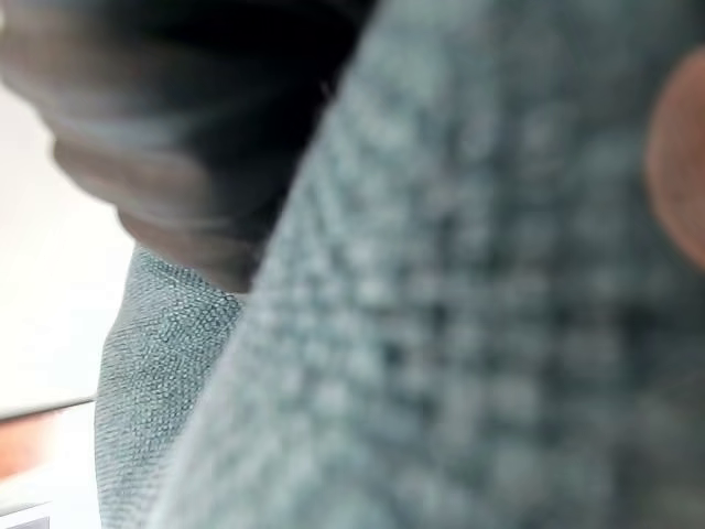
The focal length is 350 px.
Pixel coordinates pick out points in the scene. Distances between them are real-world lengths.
* **pixel (565, 78) distance from pixel (214, 497):** 6 cm
* **range pixel (107, 144) to pixel (657, 63):** 9 cm
* **pixel (230, 488) range from camera:** 5 cm
* **camera range to pixel (107, 144):** 6 cm
* **pixel (119, 49) z distance from camera:** 5 cm
